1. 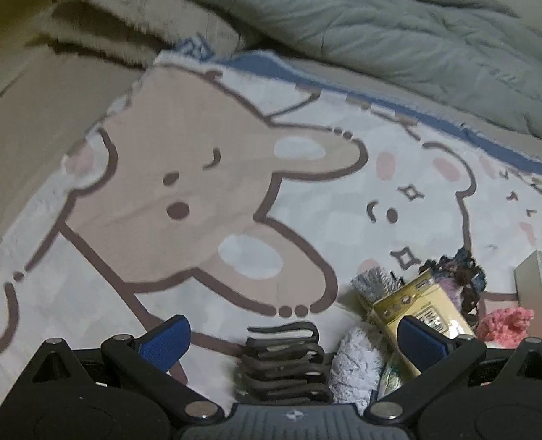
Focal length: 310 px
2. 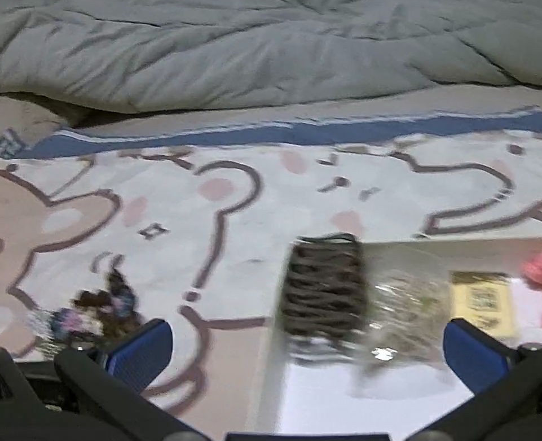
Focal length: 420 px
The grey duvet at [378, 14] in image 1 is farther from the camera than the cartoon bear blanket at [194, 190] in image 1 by 19.6 centimeters.
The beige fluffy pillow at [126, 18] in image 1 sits 44.2 centimeters from the camera.
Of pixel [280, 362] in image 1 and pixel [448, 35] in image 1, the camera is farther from pixel [448, 35] in image 1.
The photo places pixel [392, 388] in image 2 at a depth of 29.1 centimeters.
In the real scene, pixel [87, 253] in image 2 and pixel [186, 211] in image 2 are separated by 12.9 centimeters, point to point.
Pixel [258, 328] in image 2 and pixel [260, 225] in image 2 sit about 13.2 centimeters from each other.
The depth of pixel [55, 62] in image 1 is 48.3 centimeters.
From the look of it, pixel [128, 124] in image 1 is 36.6 centimeters from the camera.
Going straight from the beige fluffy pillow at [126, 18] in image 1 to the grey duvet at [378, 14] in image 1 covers 50.3 centimeters.
